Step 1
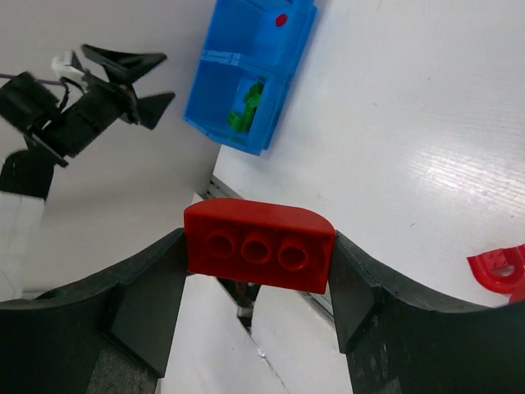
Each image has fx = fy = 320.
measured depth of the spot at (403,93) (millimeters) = 411
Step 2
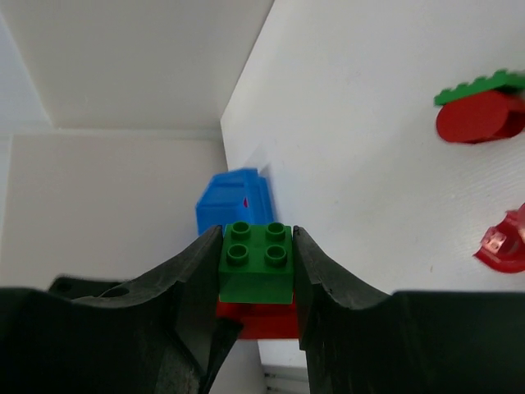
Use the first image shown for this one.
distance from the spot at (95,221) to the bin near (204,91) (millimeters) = 411
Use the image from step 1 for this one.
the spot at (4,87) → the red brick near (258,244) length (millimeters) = 469
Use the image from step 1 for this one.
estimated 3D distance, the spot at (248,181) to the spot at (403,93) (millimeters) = 368
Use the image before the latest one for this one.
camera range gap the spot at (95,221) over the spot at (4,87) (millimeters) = 365
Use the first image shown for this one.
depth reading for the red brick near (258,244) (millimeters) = 131
